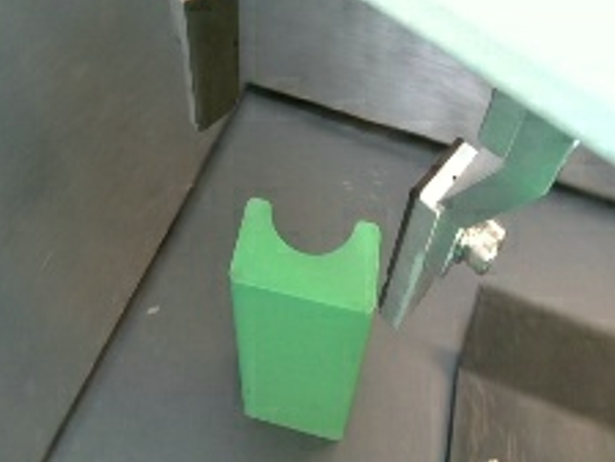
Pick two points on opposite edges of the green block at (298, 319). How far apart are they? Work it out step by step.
True size ≈ 5.7 cm
Opposite edges: (234, 305), (368, 335)
Size in the image = sqrt((368 - 234)^2 + (335 - 305)^2) = 137 px
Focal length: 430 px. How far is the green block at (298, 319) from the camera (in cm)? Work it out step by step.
Depth = focal length * true size / size in the image = 430 * 5.7 / 137 = 17.9 cm
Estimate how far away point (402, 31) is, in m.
0.345
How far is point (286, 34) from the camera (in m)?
0.369
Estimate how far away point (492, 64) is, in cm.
6.8
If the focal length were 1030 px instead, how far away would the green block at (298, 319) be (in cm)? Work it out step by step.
Depth = focal length * true size / size in the image = 1030 * 5.7 / 137 = 42.9 cm
